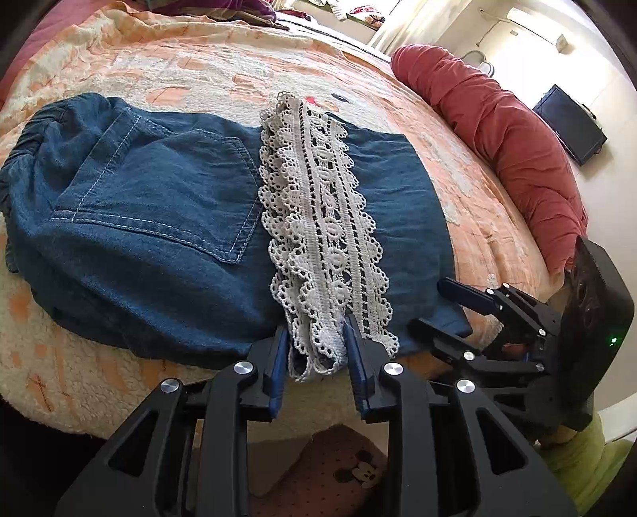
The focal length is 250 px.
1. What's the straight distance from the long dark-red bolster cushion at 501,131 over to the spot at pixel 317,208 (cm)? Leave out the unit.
81.9
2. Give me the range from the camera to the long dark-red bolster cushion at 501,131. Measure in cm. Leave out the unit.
53.4
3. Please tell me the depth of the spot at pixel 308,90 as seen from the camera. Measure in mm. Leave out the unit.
308
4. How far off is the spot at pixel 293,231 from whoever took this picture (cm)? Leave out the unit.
12.4
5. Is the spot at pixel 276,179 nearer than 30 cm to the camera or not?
Yes
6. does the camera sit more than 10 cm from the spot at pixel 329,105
Yes
